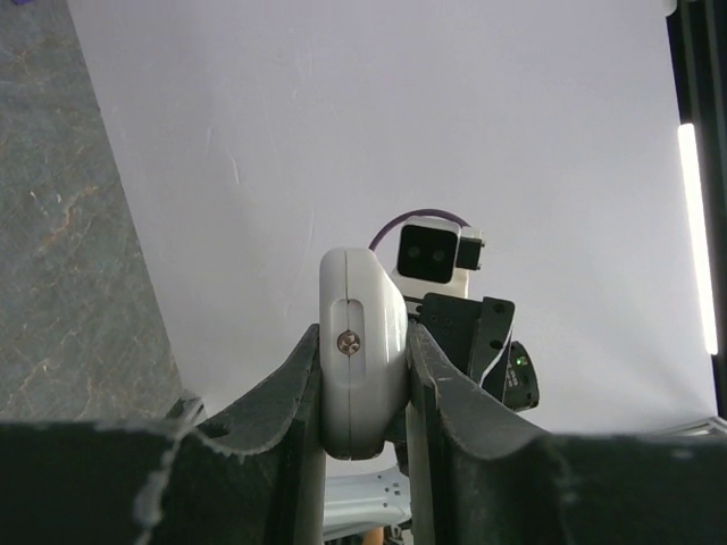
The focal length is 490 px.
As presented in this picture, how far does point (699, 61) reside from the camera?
2.304m

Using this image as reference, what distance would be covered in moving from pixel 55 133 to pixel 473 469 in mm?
696

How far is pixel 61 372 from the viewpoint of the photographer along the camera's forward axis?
19.86 inches

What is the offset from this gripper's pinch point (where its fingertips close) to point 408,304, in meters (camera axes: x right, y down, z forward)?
(0.029, 0.003, 0.188)

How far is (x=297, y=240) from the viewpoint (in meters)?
0.822

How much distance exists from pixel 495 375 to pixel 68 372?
448 mm

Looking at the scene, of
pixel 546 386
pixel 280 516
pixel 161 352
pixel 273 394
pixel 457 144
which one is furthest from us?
pixel 546 386

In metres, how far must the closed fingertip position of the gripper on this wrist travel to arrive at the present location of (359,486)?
0.524

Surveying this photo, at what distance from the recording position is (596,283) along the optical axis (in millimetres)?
864

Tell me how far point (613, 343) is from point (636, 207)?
250mm

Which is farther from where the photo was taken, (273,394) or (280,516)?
(273,394)

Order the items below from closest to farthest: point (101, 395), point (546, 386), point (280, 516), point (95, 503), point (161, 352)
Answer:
point (95, 503), point (280, 516), point (101, 395), point (161, 352), point (546, 386)

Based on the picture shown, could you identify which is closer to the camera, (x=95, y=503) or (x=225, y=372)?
(x=95, y=503)

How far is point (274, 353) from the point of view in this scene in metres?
0.846

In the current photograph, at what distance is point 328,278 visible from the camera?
0.110 meters

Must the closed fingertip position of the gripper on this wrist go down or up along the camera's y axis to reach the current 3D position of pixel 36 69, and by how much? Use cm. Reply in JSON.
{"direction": "up", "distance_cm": 26.3}

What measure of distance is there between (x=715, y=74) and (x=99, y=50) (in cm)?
257.1

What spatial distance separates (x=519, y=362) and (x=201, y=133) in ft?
2.062

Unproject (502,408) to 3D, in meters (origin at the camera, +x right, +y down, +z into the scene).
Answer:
(0.025, 0.024, 0.087)

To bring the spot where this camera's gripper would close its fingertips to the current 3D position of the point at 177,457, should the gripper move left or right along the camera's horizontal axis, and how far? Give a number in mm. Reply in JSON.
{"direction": "left", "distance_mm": 16}

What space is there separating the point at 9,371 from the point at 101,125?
17.08 inches

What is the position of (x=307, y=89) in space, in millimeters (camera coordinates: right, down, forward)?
(-91, -296, 791)

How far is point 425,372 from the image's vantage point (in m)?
0.105

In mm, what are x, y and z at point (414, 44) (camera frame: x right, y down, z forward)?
(82, -370, 789)

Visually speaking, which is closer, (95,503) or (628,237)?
(95,503)

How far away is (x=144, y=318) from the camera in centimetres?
72.5

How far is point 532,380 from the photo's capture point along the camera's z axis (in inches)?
15.54
